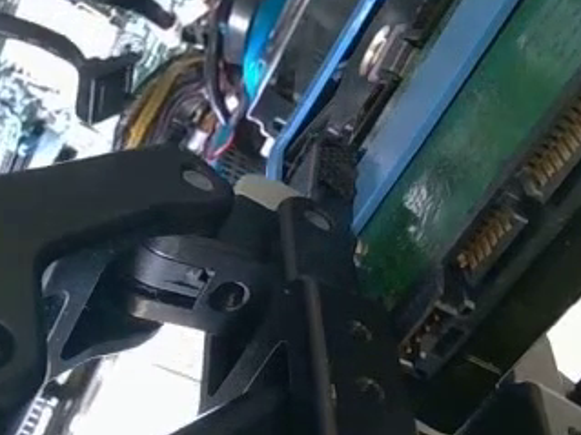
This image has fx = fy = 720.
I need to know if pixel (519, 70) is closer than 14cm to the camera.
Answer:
yes
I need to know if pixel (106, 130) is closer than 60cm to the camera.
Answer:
yes
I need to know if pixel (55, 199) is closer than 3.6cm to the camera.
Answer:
no
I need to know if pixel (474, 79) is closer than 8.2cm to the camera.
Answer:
no
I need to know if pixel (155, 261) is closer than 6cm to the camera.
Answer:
no
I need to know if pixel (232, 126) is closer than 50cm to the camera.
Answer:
yes
